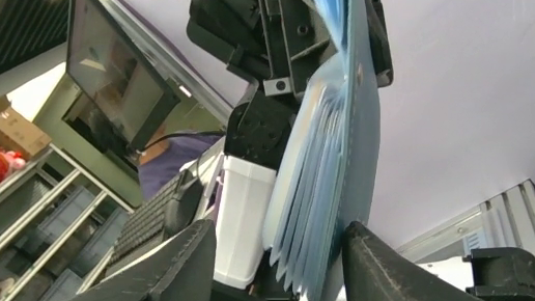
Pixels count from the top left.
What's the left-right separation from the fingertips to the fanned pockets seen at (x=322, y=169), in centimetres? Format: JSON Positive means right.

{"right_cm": 1.4}

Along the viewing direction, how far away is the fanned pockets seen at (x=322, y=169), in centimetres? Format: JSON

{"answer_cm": 13.3}

